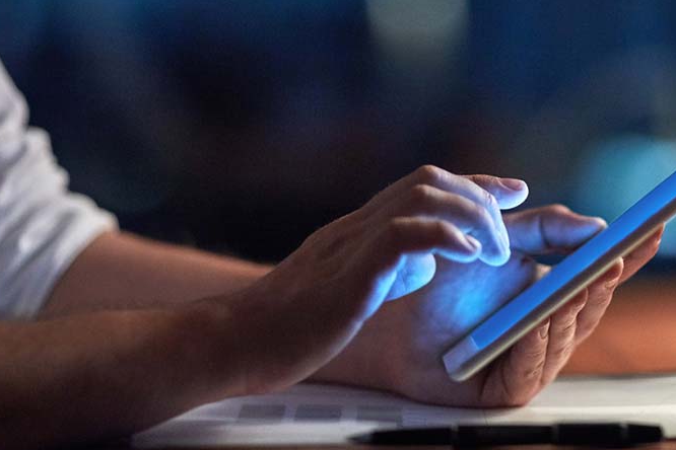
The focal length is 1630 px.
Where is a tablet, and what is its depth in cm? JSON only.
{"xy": [608, 247], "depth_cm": 73.1}
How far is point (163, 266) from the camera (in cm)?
96.6
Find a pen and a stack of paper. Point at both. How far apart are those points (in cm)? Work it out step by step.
Pen: pixel (516, 435), depth ≈ 73.3 cm
Stack of paper: pixel (393, 411), depth ≈ 80.6 cm
Difference across the image ≈ 5.9 cm
Depth difference = 80.6 − 73.3 = 7.3 cm
Distance = √(difference across the image² + depth difference²) = √(5.9² + 7.3²) = 9.4 cm
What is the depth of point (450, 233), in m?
0.720
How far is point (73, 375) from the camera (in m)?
0.713
